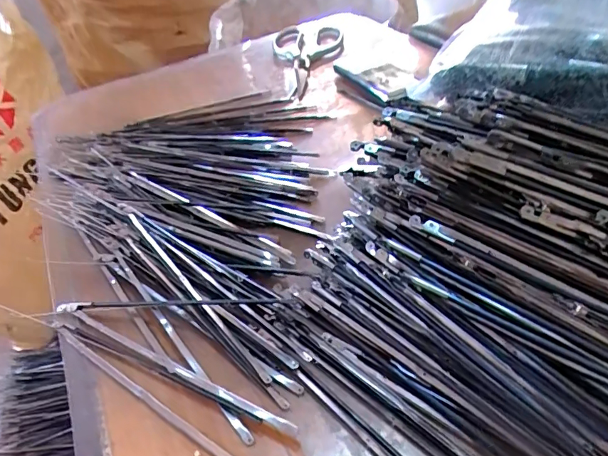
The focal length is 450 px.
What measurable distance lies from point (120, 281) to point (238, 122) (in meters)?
0.225

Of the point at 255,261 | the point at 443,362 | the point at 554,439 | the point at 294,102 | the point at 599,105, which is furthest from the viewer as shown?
the point at 294,102

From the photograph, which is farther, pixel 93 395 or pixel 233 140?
pixel 233 140

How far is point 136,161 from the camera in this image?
431 millimetres

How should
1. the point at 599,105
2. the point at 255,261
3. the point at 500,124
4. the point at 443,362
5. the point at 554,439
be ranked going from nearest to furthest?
the point at 554,439 < the point at 443,362 < the point at 500,124 < the point at 255,261 < the point at 599,105

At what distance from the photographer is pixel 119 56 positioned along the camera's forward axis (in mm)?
965

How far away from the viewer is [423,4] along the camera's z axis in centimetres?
225.6

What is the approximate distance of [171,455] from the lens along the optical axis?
236 millimetres

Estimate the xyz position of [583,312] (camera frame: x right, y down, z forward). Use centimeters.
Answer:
(13.3, 4.0, 21.5)

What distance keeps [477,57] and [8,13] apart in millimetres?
922

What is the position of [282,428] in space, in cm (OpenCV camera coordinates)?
(-1.1, 10.3, 23.3)

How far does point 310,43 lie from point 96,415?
0.550 metres

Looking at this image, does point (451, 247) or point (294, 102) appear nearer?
point (451, 247)

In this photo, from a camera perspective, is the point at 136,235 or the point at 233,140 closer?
the point at 136,235

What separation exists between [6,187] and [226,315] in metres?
0.705

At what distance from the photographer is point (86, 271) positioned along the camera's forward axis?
13.38 inches

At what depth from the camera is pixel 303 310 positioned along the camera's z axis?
0.937 feet

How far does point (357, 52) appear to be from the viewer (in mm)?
654

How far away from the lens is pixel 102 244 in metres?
0.348

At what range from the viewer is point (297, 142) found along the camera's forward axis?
448 mm

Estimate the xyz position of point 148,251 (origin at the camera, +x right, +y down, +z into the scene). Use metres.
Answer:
(-0.112, 0.017, 0.326)

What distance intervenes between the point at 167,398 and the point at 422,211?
183mm

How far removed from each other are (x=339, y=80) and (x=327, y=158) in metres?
0.169
